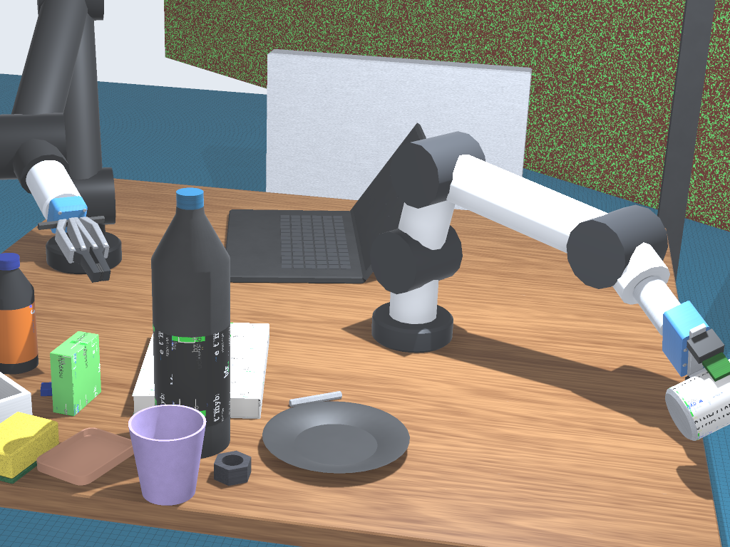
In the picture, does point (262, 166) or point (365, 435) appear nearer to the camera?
point (365, 435)

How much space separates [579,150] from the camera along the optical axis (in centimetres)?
479.1

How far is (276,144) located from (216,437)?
6.608 feet

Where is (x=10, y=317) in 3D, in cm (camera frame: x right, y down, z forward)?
(-45.6, 5.6, 159.1)

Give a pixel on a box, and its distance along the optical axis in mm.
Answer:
[75, 373], 1508 mm

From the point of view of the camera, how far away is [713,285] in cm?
387.8

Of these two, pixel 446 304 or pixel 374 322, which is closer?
pixel 374 322

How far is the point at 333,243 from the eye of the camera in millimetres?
2094

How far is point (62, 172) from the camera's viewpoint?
1.680 m

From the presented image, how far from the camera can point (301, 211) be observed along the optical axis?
2249 millimetres

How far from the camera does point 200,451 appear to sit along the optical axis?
4.404 feet

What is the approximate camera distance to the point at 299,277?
1952 millimetres

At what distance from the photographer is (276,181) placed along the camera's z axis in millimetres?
3415

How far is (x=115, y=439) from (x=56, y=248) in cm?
58.4

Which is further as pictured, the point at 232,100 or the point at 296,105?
the point at 232,100

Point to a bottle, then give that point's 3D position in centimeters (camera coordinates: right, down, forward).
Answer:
(193, 319), at (-19.0, 5.1, 137.1)

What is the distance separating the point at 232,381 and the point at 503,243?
29.61 inches

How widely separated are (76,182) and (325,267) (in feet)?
1.352

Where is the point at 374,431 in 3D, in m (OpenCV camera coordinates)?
(0.012, 0.191, 1.501)
